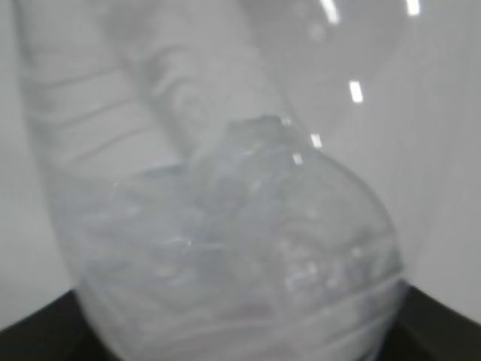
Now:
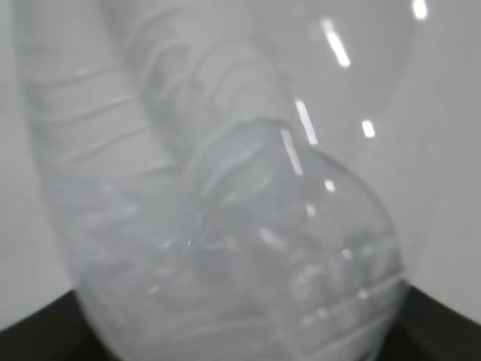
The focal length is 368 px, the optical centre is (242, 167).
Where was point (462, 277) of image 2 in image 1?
out of view
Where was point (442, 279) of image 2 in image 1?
out of view
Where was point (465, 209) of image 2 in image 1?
out of view
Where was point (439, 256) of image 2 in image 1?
out of view
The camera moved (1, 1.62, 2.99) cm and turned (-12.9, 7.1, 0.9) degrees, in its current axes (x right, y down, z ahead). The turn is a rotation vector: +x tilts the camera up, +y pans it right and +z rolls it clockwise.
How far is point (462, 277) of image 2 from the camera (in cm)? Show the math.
Same point in image 1: out of view, so can't triangulate
Depth ≈ 34.1 cm
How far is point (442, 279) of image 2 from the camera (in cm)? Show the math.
Same point in image 1: out of view, so can't triangulate
Depth ≈ 34.5 cm
